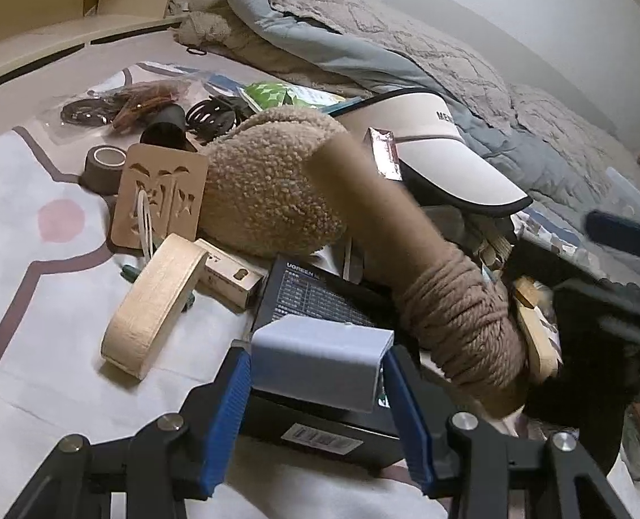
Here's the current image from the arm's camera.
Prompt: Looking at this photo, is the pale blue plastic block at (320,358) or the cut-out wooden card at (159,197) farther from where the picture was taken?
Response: cut-out wooden card

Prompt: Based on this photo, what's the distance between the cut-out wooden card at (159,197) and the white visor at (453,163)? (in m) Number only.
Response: 0.250

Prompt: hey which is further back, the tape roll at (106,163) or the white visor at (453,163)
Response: white visor

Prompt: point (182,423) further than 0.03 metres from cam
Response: Yes

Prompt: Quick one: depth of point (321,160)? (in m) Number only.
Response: 0.189

